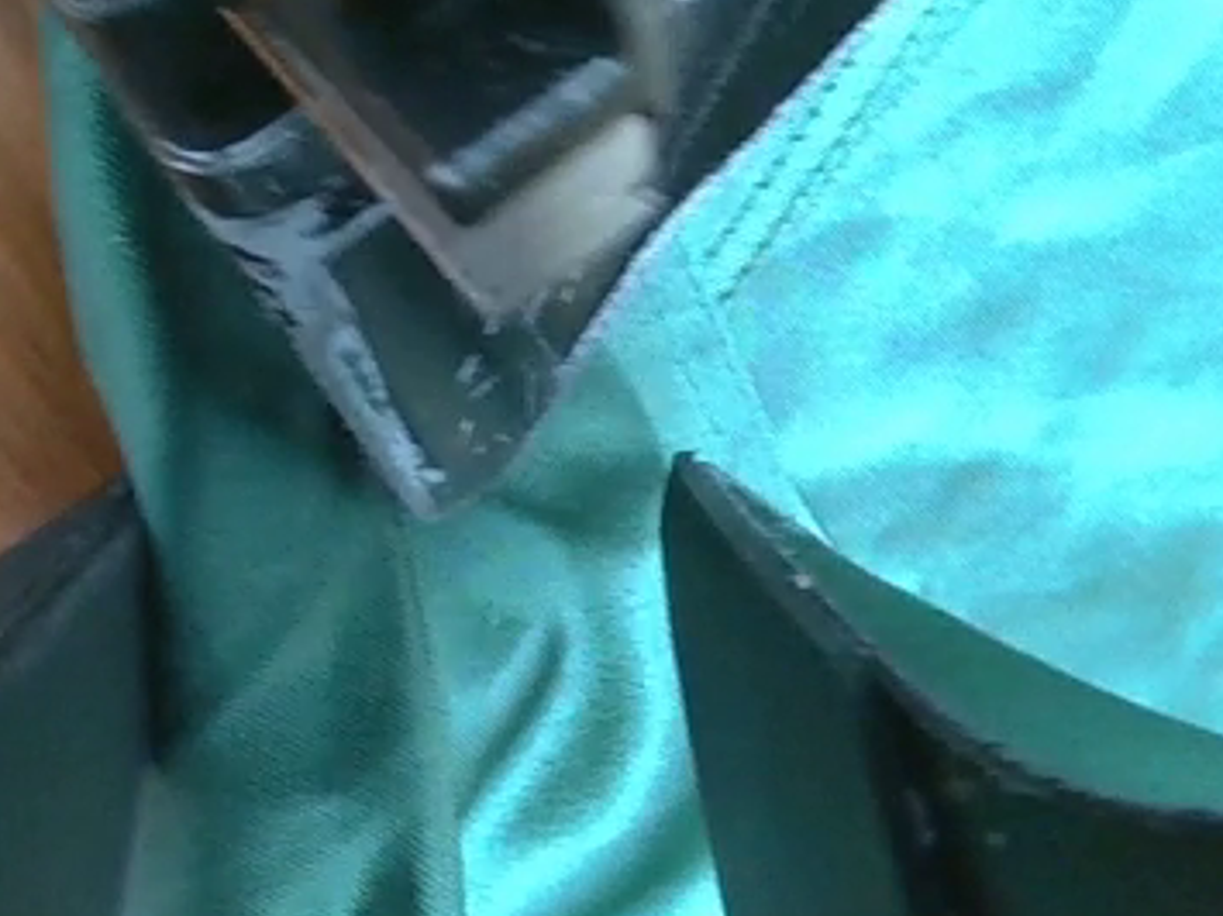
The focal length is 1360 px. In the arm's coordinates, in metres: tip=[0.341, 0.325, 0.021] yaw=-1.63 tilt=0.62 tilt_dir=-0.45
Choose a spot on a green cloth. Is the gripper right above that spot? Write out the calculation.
Green cloth: pixel (1090, 308)
Where the gripper would land: (404, 479)
Gap right in the image: about 0.096 m
Gap up in the image: about 0.011 m
Image right, in the arm's axes = (cos(yaw), sin(yaw)) = (cos(-1.63), sin(-1.63)) = (-0.059, -0.998)
Image up, in the arm's axes = (-sin(yaw), cos(yaw)) = (0.998, -0.059)
Move = gap right * image right + gap up * image up = 0.096 * (-0.059, -0.998) + 0.011 * (0.998, -0.059) = (0.005, -0.096) m
Target = tip + move = (0.341, 0.325) + (0.005, -0.096) = (0.346, 0.229) m
Length of the move = sqrt(0.005^2 + (-0.096)^2) = 0.096 m
Lined up (within 0.02 m)? 0.096 >= 0.02, so no
